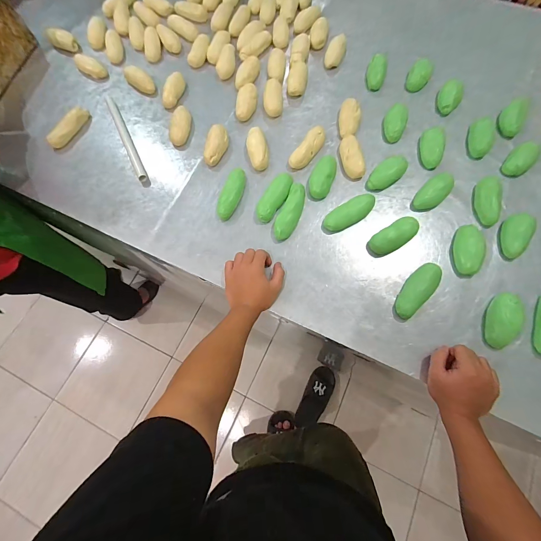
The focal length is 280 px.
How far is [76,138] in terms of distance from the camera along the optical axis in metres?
0.673

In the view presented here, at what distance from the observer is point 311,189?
0.580 metres

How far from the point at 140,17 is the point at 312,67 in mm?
521

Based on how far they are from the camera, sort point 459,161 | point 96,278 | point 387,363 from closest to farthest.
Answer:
point 387,363 → point 459,161 → point 96,278

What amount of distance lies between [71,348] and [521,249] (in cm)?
188.4

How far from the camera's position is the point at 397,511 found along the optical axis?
3.564 ft

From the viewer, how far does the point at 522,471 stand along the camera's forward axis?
1.137 metres

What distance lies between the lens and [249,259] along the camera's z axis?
1.669 feet

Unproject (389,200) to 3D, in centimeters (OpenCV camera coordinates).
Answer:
(25.0, -14.7, 58.0)

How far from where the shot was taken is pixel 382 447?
117.1 centimetres

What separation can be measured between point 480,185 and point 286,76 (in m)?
0.521

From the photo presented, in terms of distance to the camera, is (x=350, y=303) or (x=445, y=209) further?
(x=445, y=209)

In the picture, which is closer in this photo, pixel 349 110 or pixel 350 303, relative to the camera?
pixel 350 303

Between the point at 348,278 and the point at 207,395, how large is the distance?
0.336 metres

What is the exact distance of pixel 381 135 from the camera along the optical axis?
648 mm

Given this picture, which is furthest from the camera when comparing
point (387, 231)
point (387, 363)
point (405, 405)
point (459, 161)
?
point (405, 405)

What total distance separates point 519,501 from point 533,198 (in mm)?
554

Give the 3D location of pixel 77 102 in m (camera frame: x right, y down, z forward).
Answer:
(-0.497, -0.433, 0.710)

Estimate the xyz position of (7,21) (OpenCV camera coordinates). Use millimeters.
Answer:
(-666, -629, 696)

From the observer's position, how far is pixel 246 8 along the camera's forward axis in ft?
2.616

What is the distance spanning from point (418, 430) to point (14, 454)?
1735 mm

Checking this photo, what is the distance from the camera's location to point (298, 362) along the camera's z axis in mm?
1273

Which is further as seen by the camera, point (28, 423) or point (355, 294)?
point (28, 423)
